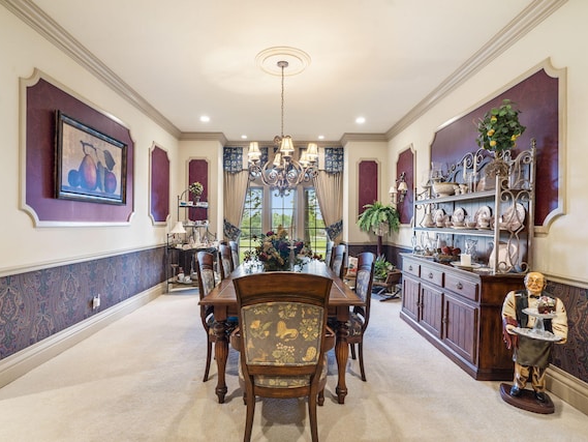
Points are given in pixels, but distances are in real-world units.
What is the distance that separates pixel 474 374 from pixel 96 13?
14.3 ft

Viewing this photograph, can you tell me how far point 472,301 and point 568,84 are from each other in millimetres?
1790

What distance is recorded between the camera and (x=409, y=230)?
527 centimetres

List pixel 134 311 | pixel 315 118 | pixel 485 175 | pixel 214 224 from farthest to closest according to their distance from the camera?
pixel 214 224
pixel 315 118
pixel 134 311
pixel 485 175

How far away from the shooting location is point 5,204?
2393 mm

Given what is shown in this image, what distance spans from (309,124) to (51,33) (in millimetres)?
3805

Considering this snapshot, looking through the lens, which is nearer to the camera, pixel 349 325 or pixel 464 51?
pixel 349 325

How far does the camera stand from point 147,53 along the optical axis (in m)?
3.23

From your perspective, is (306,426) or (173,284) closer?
(306,426)

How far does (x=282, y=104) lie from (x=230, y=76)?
93cm

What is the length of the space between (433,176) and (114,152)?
4176mm

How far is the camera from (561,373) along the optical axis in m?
2.33

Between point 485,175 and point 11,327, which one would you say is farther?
point 485,175

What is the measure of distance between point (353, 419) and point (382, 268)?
3678mm

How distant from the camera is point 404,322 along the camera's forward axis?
400 cm

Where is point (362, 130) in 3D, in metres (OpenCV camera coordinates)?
(1.31, -1.74, 6.06)

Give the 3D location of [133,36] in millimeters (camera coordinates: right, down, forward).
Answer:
(-1527, -1751, 2936)

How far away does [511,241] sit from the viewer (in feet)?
8.87

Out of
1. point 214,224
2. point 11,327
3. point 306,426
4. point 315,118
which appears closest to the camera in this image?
point 306,426

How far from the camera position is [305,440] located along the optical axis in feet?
5.94

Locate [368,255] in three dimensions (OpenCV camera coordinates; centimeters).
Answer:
(64, 30, 272)

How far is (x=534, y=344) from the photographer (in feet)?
7.14

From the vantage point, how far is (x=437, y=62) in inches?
135
